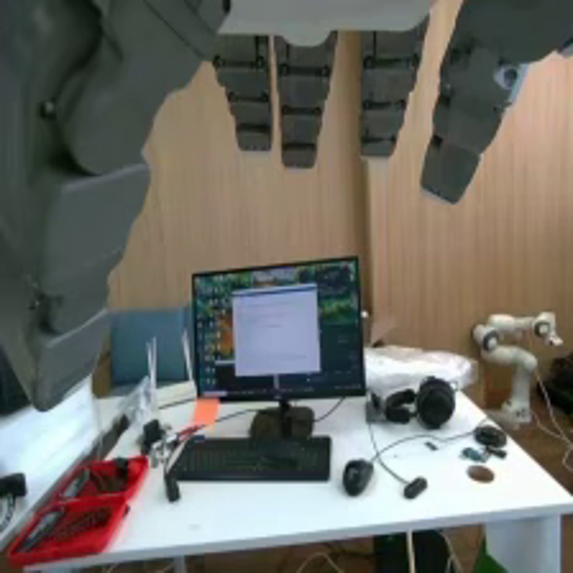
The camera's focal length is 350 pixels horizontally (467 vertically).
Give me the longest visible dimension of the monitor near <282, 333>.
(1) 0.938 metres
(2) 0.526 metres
2
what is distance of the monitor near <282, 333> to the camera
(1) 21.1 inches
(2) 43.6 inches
2
